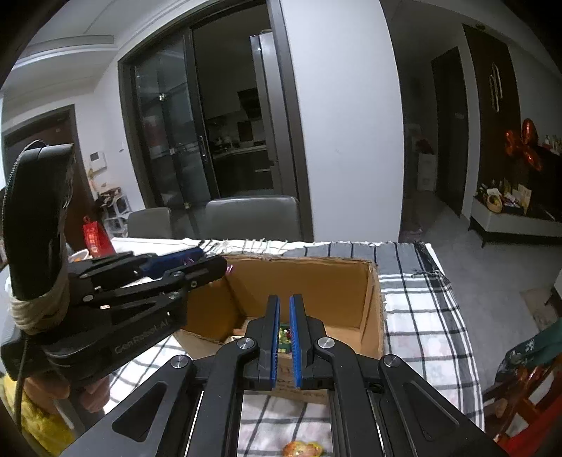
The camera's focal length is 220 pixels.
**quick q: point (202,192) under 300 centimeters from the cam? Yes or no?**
yes

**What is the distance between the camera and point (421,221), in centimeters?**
202.5 centimeters

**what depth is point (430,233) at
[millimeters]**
1818 millimeters

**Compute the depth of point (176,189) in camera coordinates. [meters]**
1.741 meters

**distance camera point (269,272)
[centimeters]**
31.4 centimeters

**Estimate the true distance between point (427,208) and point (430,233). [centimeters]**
67.4 centimeters

